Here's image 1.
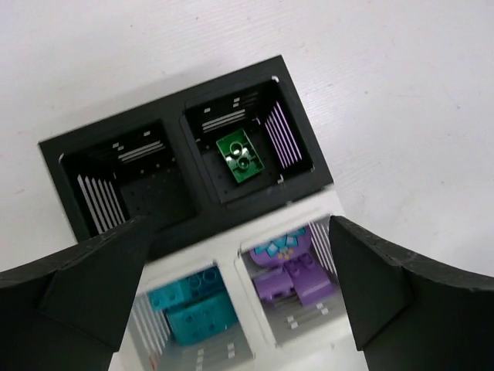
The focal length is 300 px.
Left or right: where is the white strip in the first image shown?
Left.

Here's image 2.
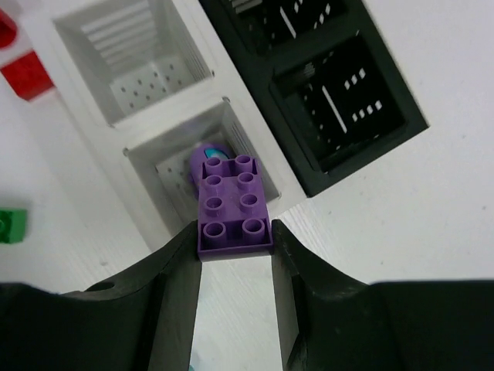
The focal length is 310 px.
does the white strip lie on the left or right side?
Right.

